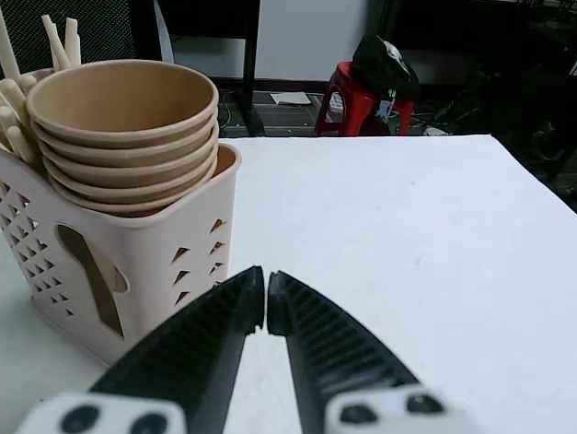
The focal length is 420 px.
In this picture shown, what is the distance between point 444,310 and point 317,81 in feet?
4.810

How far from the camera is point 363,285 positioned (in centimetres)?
34.3

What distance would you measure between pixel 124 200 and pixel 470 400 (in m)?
0.254

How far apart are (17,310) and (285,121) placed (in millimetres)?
1340

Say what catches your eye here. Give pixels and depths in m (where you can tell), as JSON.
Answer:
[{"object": "basket", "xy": [131, 265], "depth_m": 0.174}, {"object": "red stool", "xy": [360, 88]}, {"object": "white tabletop", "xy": [405, 256], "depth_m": 0.370}]

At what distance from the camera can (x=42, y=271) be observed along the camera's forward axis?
239 mm

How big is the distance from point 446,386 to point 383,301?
73 millimetres

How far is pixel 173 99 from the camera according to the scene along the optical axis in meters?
0.196

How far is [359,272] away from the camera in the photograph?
353 mm

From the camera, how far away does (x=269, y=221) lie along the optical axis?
389mm

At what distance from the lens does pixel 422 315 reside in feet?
1.072

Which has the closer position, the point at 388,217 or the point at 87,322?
the point at 87,322

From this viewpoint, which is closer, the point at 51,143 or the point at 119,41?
the point at 51,143

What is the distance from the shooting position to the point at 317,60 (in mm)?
1612

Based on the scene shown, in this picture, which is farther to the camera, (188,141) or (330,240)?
(330,240)

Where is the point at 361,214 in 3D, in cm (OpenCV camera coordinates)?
(7.0, -0.3, 40.6)

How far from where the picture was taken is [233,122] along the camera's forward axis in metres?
1.495

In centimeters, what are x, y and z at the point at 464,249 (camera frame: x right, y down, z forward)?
(15.8, 2.9, 38.1)
